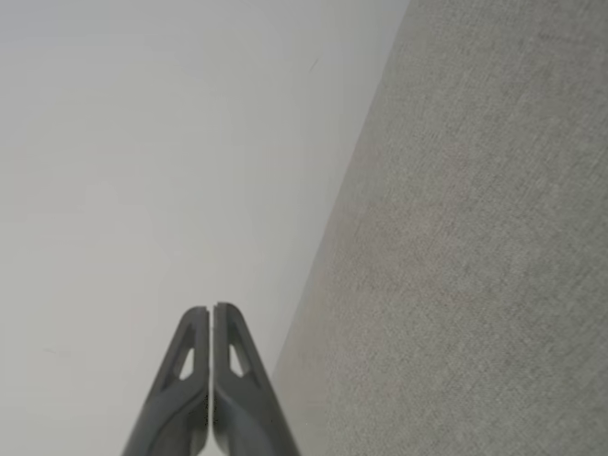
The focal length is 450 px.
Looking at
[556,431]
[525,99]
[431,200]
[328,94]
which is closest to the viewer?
[556,431]

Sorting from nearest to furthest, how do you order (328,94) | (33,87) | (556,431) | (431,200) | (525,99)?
(556,431)
(525,99)
(431,200)
(33,87)
(328,94)

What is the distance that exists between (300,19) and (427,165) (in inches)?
12.38

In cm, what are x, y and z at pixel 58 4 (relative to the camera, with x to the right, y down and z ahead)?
(-24.7, -23.1, 42.4)

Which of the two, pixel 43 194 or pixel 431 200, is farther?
pixel 43 194

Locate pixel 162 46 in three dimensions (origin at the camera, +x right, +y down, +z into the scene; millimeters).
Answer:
(-153, -200, 479)

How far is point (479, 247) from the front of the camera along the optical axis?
0.743 ft

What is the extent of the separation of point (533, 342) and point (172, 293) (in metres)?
0.501

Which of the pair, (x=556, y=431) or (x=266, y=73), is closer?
(x=556, y=431)

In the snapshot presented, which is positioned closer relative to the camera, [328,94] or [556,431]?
[556,431]

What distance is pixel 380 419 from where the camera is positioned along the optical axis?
0.279 metres

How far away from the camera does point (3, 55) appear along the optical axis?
16.65 inches

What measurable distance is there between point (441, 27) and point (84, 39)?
0.353 meters

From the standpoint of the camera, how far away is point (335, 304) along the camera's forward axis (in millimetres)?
371

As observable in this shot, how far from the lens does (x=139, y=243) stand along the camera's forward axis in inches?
22.01

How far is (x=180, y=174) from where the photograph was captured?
54.4cm

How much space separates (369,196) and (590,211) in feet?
0.581

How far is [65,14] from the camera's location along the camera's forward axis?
1.411ft

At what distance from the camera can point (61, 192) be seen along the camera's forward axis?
1.638 ft

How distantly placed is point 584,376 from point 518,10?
0.160m

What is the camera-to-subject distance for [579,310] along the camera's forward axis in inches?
6.97

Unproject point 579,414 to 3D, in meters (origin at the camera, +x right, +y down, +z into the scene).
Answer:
(0.091, 0.062, 0.171)

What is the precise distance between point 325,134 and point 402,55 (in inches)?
9.62
